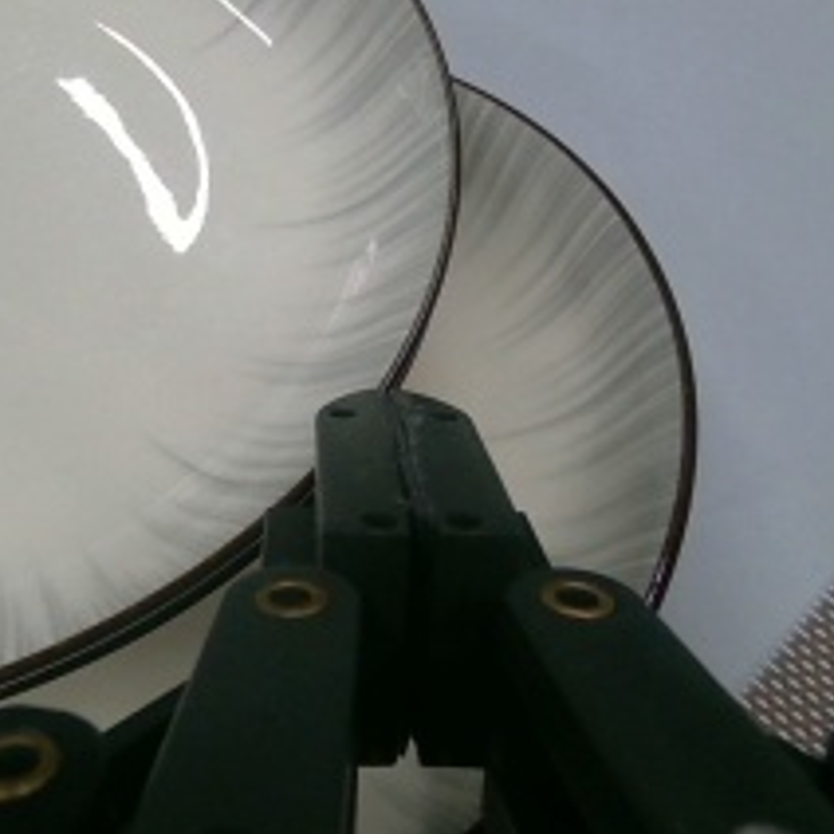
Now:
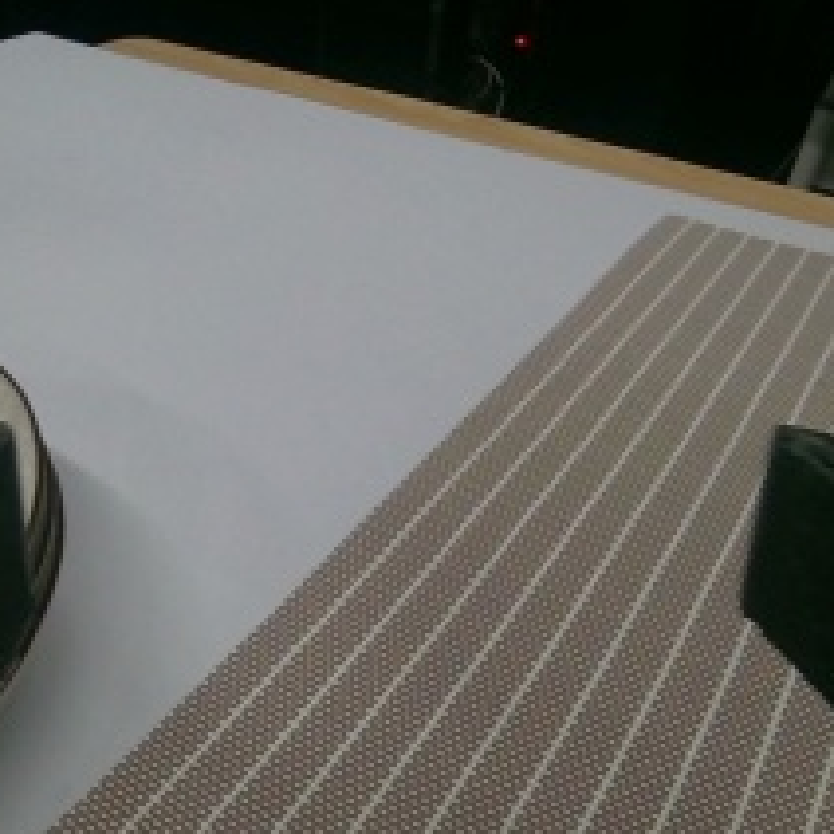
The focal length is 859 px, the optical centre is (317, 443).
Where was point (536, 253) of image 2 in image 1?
out of view
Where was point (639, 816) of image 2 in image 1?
out of view
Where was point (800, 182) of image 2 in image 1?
out of view
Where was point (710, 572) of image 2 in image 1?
out of view
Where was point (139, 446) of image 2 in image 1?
[638, 194]
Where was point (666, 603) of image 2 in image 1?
out of view
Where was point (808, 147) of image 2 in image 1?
out of view
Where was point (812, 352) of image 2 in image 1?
out of view
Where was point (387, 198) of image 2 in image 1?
out of view
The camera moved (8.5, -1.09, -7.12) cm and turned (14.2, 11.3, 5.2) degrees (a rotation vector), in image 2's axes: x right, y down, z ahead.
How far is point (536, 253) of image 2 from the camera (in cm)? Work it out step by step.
Match in image 1: out of view, so can't triangulate
Estimated depth ≈ 37.4 cm
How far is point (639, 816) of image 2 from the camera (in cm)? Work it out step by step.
Match in image 1: out of view, so can't triangulate
Estimated depth ≈ 17.8 cm
